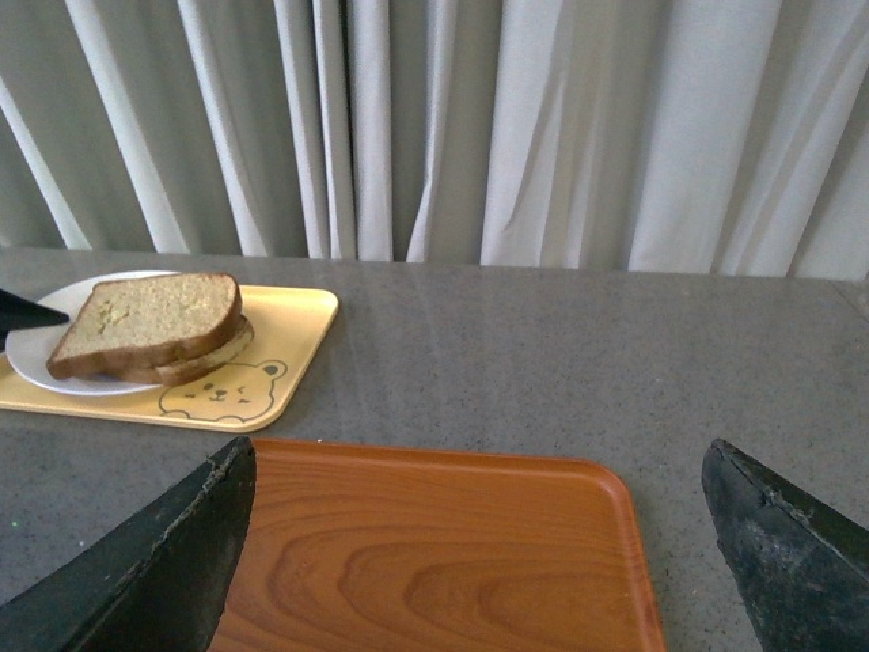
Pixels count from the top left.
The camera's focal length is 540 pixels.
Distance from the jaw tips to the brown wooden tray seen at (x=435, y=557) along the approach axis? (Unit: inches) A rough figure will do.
about 6 inches
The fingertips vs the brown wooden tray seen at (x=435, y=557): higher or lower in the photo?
higher
